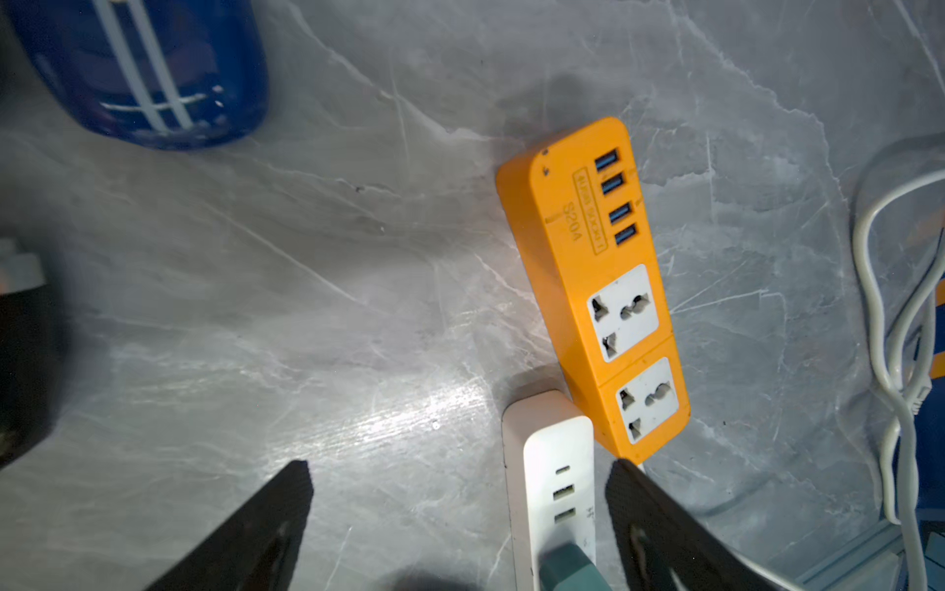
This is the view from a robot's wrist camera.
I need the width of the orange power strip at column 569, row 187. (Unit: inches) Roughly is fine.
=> Close to 2 in.
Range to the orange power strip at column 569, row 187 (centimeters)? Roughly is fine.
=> I'd estimate 13 cm.
